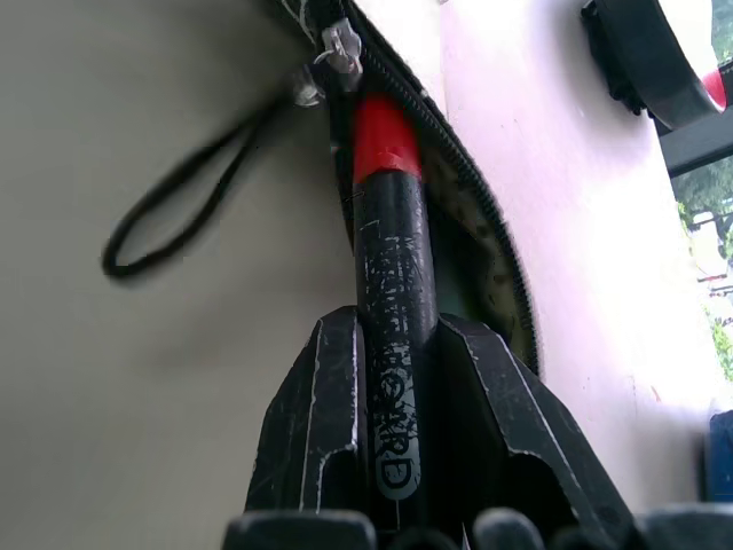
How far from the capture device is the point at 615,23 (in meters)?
0.422

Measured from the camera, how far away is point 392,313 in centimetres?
8.5

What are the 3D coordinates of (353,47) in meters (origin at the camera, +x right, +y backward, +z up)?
(-0.002, -0.105, 0.053)

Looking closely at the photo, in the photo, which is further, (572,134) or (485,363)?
(572,134)

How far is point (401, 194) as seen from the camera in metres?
0.103

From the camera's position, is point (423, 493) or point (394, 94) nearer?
point (423, 493)

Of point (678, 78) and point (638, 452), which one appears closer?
point (638, 452)

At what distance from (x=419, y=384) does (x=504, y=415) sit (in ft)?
0.061

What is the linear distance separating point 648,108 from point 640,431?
341 mm

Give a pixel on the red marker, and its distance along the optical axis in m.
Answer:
(384, 245), 0.096 m

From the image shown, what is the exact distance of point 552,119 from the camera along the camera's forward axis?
1.221 feet

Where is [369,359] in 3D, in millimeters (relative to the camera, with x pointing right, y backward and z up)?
(1, -81, -15)

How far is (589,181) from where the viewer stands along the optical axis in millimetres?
385

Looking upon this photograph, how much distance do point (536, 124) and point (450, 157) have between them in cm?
27.7

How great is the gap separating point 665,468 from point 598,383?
10.0 cm

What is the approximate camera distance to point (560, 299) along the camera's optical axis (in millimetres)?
299

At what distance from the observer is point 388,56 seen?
108 millimetres

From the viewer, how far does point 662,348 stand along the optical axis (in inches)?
15.28
